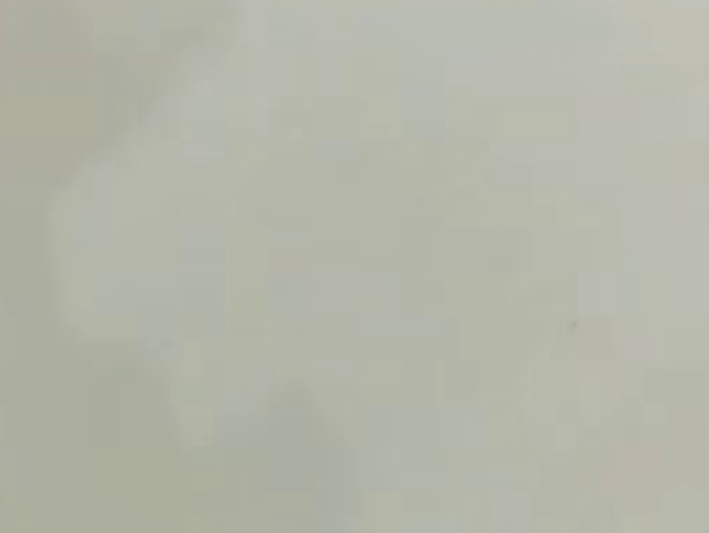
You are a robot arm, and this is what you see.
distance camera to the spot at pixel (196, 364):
0.46 metres
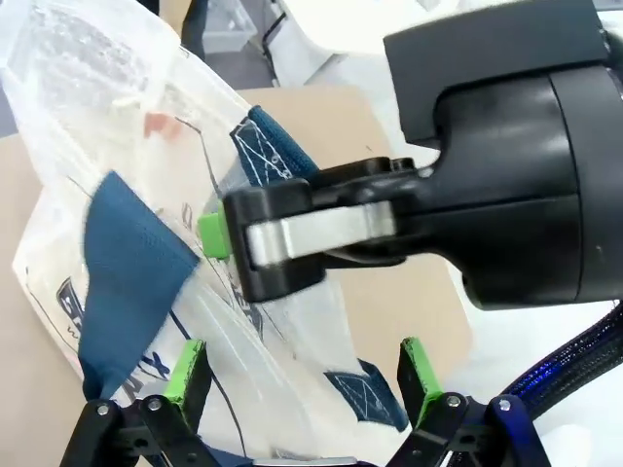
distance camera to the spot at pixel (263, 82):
1.71 metres
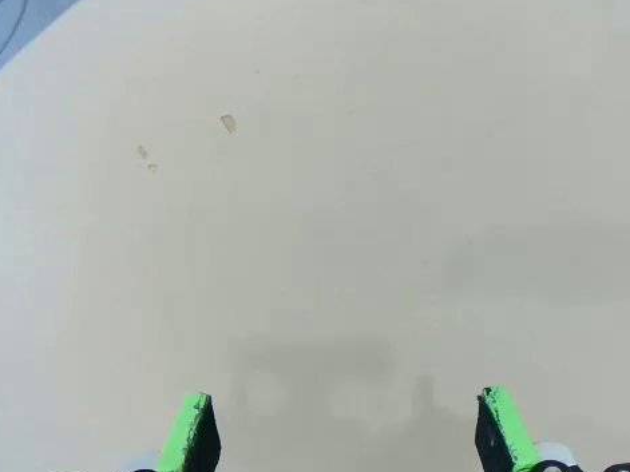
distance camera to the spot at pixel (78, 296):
0.28 metres
